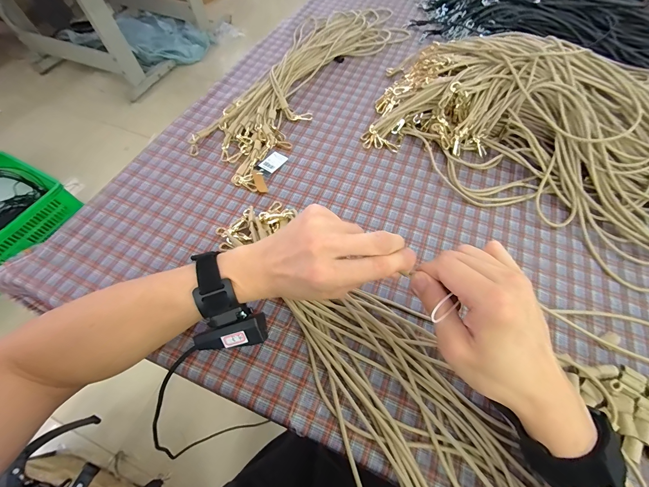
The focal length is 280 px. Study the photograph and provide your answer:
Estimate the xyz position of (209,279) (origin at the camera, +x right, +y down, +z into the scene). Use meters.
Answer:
(-0.111, 0.034, 0.270)

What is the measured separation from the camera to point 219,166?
1.501 feet

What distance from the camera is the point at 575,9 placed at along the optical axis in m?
0.598

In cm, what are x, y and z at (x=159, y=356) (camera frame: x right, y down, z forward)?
(-18.4, 12.6, 31.4)

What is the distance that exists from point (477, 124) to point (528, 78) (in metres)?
0.083

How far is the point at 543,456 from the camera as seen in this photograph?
203 mm

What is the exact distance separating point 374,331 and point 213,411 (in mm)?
976

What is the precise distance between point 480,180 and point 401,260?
297mm

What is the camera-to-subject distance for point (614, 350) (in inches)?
12.19

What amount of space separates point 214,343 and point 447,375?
24.9 centimetres

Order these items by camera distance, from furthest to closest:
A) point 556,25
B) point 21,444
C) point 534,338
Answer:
point 556,25 → point 21,444 → point 534,338

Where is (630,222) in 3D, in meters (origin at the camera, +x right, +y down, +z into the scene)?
(0.412, -0.028, 0.379)

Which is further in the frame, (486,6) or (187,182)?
(486,6)

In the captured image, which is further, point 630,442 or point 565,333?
point 565,333

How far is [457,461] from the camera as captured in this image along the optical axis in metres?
0.268

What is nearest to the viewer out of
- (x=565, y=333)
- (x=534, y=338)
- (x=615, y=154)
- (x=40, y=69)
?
(x=534, y=338)

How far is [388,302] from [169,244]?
302 mm

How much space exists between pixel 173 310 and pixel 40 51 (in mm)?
2703

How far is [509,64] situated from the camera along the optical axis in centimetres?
41.9

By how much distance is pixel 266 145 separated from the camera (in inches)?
18.40

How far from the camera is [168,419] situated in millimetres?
984

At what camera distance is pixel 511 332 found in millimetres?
192

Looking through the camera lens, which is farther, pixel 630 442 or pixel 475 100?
pixel 475 100
